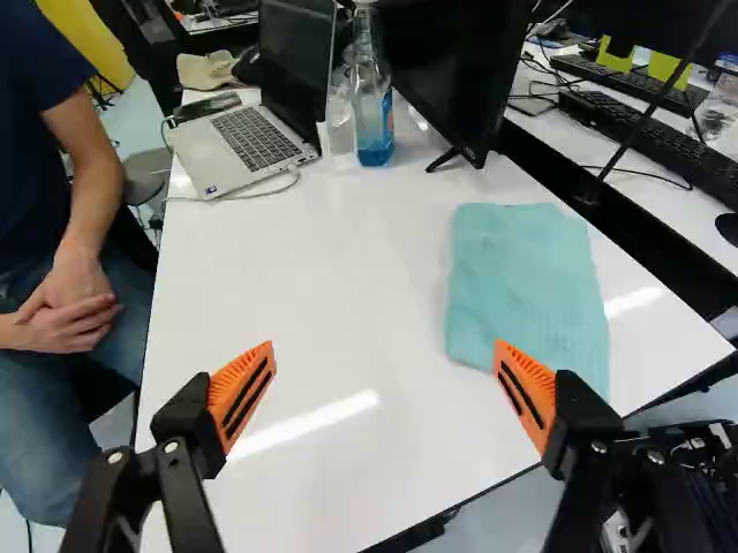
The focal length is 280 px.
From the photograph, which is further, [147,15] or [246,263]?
[147,15]

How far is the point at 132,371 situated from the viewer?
1.809 ft

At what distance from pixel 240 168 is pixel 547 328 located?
0.55 meters

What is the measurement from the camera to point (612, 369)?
27.4cm

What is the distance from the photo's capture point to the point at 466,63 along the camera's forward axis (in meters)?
0.39

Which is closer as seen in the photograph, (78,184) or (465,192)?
(465,192)

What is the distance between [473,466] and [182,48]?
165.9 cm

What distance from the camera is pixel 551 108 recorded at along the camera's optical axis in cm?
60.6

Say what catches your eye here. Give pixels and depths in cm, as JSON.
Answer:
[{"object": "green towel", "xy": [525, 278], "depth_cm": 32.2}, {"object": "screen", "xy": [450, 69], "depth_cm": 42.4}, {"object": "person", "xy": [75, 265], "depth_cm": 48.0}, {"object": "spray bottle", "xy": [371, 93], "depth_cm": 42.8}, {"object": "laptop", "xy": [248, 143], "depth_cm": 56.3}, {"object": "table", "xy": [313, 265], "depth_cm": 37.6}]

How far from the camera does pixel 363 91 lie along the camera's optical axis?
42.4cm

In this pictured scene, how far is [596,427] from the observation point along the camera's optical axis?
10.3 cm

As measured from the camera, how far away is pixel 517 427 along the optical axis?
248 mm

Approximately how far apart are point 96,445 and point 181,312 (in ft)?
1.57

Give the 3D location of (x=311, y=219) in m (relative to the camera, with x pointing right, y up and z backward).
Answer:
(-0.107, 0.106, -0.434)

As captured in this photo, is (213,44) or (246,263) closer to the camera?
(246,263)

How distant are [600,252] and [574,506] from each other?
1.259ft

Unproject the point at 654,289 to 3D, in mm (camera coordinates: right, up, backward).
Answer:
(333, -3, -328)

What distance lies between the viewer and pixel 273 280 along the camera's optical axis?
0.36m
